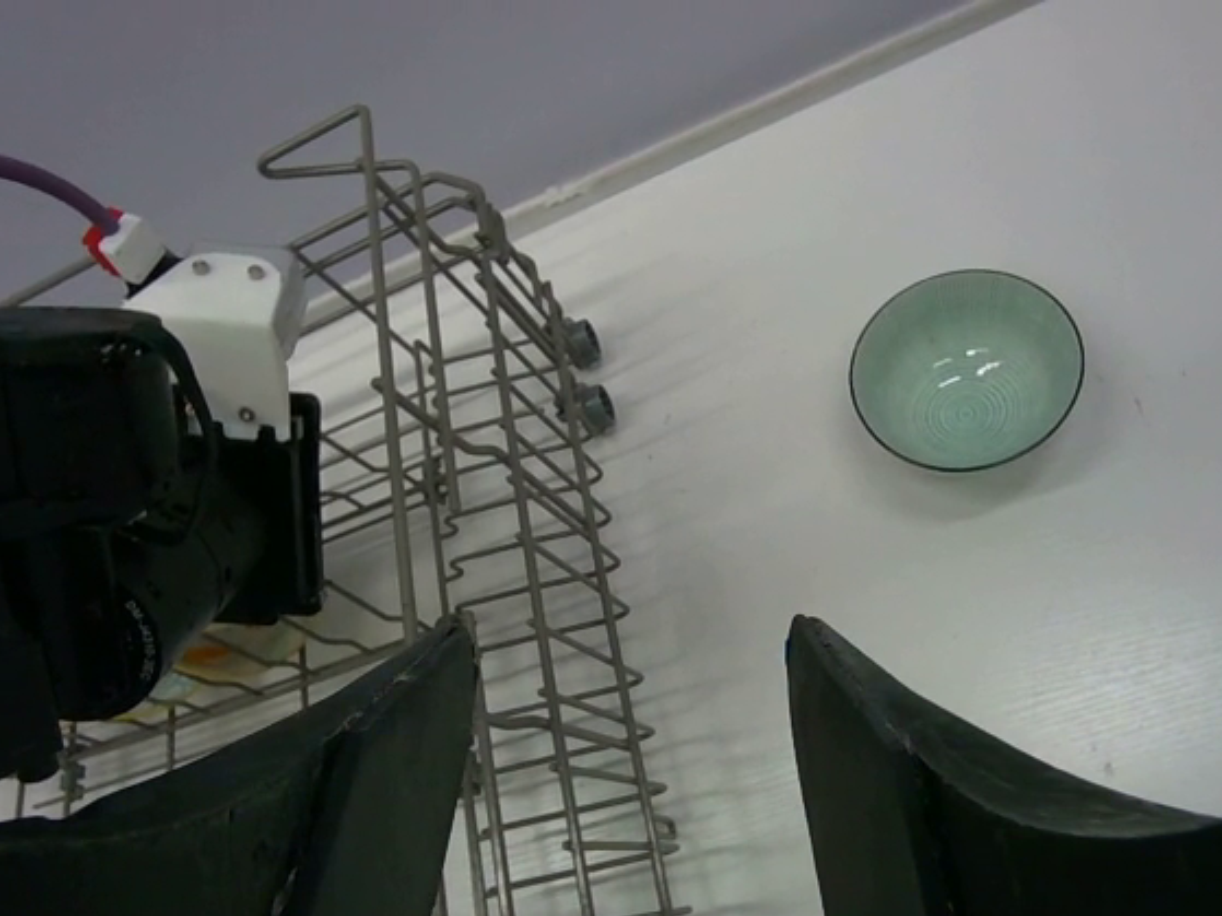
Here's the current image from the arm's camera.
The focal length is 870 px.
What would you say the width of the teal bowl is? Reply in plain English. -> A grasp on the teal bowl requires a jaw opening of about 4.4 inches.
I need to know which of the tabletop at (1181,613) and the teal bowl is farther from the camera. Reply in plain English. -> Of the pair the tabletop and the teal bowl, the one farther out is the teal bowl.
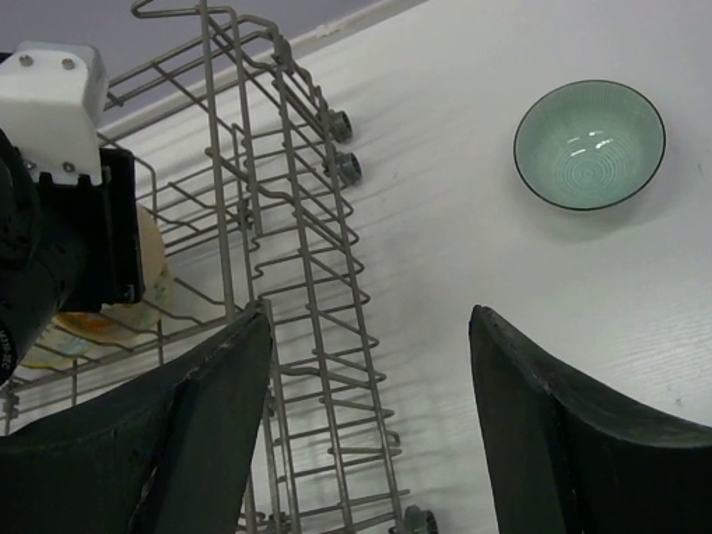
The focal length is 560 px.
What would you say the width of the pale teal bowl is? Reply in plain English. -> A grasp on the pale teal bowl requires a jaw opening of about 4.4 inches.
